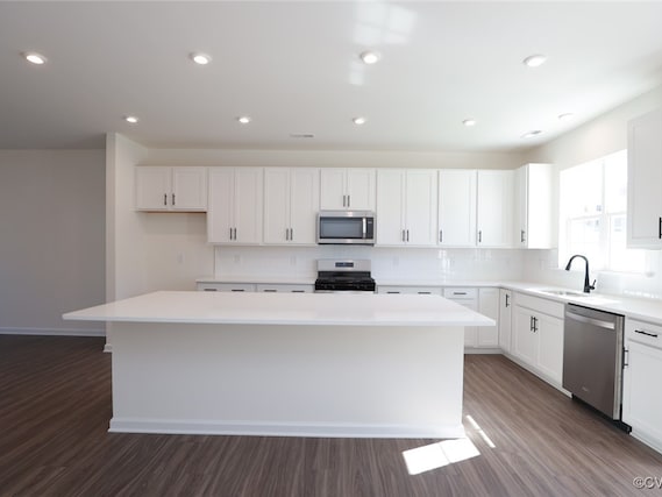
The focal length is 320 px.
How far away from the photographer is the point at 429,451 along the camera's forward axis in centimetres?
212

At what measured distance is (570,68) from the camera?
7.73 ft

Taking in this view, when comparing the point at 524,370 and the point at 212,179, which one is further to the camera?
the point at 212,179

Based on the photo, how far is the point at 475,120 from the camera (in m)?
3.40

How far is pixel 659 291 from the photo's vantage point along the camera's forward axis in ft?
8.69

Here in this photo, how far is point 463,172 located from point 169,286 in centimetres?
445

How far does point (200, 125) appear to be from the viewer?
3.71 metres

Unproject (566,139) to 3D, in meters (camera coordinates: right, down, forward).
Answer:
(2.76, -1.28, 3.75)

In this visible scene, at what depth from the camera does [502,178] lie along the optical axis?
4.32m

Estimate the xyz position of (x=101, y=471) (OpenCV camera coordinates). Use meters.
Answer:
(-1.36, 1.33, 1.93)

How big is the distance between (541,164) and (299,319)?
12.5 feet

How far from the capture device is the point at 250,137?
4123 mm

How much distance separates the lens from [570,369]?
9.25 feet

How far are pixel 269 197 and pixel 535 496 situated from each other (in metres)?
3.86

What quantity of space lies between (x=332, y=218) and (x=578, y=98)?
279cm

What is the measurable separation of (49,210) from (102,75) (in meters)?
3.38

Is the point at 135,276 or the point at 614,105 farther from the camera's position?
the point at 135,276

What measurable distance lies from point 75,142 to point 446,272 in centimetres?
547

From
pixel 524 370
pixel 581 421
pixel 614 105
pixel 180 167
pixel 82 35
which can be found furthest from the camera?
pixel 180 167

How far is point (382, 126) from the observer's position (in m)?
3.62

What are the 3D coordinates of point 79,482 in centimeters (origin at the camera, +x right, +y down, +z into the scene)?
(-143, 133, 184)

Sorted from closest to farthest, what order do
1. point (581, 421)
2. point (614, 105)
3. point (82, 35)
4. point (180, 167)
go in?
point (82, 35) → point (581, 421) → point (614, 105) → point (180, 167)

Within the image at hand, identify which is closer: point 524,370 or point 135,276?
point 524,370
